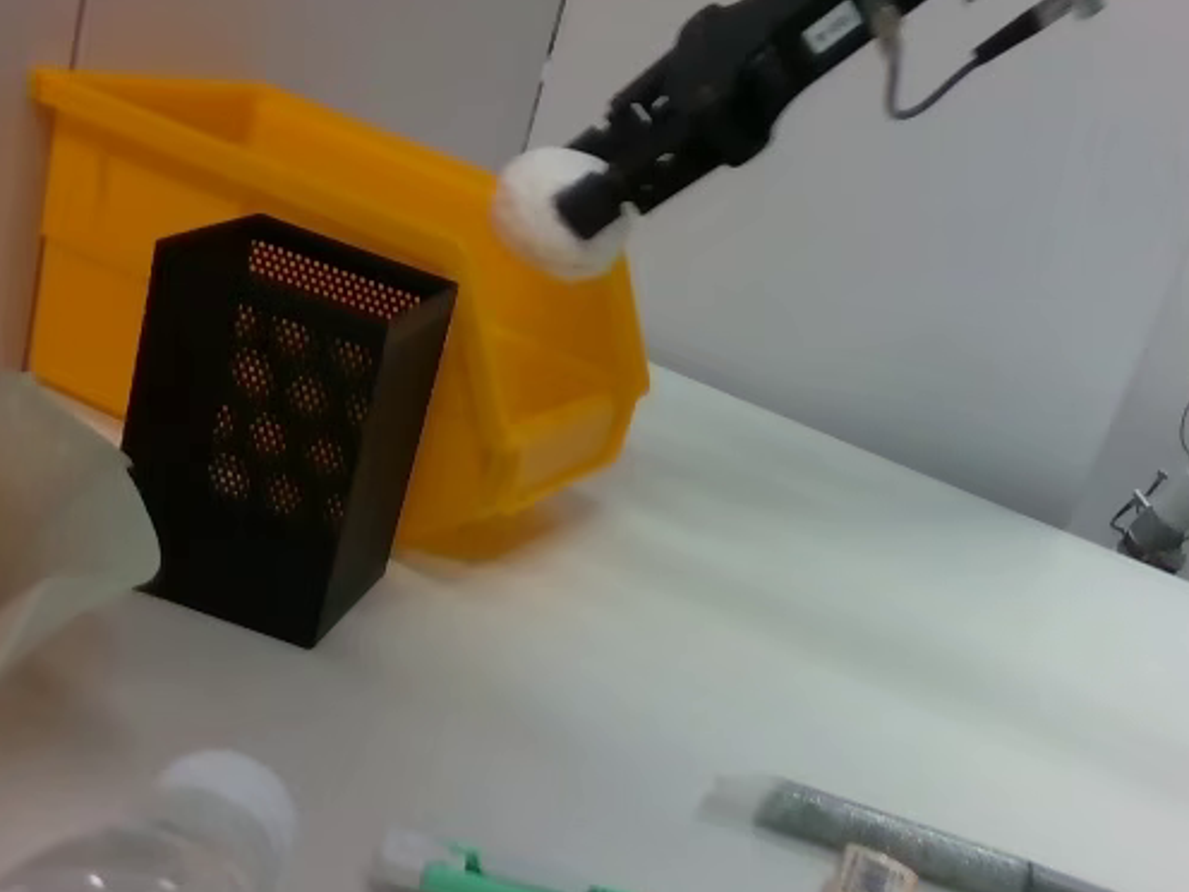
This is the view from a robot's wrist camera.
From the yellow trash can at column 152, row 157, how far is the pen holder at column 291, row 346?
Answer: 15 centimeters.
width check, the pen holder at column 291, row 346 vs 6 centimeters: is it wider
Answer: Yep.
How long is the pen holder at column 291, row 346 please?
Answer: 13 centimeters.
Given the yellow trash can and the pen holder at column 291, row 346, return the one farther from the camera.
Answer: The yellow trash can.
